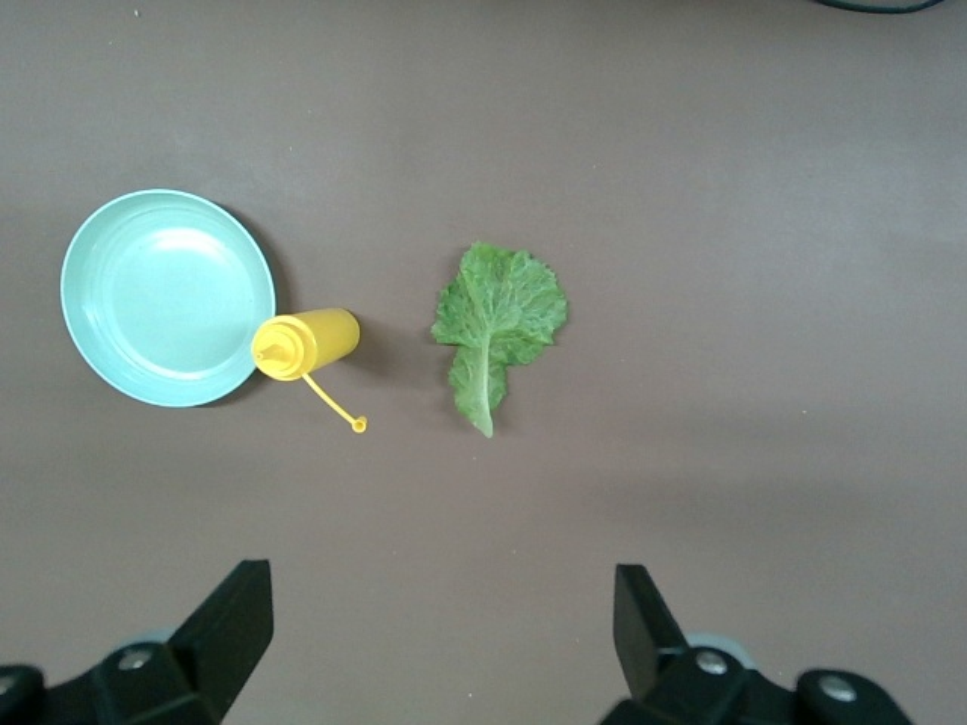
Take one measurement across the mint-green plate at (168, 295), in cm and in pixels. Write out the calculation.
True size ≈ 20.0 cm
Edges: (128, 397), (202, 198)
Size in pixels = √((202 − 128)² + (397 − 198)²) = 212 px
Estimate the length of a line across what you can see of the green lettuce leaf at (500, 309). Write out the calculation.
True size ≈ 14.0 cm
Edges: (453, 387), (533, 257)
Size in pixels = √((533 − 453)² + (387 − 257)²) = 153 px
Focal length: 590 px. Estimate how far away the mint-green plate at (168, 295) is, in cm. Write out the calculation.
Depth = focal length × true size / size in pixels = 590 × 20.0 / 212 = 55.7 cm
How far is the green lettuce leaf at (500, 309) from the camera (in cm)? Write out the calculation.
Depth = focal length × true size / size in pixels = 590 × 14.0 / 153 = 54.0 cm
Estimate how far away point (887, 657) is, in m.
0.59
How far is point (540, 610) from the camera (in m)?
0.60
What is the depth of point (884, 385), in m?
0.55
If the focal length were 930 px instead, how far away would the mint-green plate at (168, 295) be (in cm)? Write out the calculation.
Depth = focal length × true size / size in pixels = 930 × 20.0 / 212 = 87.7 cm
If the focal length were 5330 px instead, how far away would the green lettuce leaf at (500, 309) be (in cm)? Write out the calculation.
Depth = focal length × true size / size in pixels = 5330 × 14.0 / 153 = 487.7 cm
